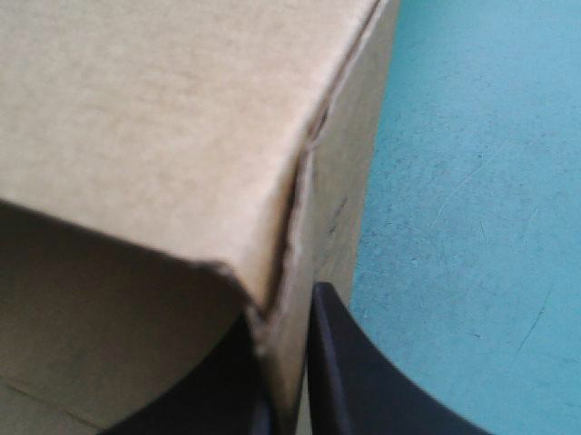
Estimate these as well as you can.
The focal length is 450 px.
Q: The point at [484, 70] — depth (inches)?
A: 13.4 inches, roughly.
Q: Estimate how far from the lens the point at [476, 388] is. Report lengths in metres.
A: Depth: 0.218 metres.
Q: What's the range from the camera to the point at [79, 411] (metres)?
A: Looks like 0.213 metres.
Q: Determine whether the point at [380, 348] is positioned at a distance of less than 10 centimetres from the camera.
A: No
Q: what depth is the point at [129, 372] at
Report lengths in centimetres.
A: The depth is 22.0 centimetres.
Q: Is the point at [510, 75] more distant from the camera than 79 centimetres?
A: No
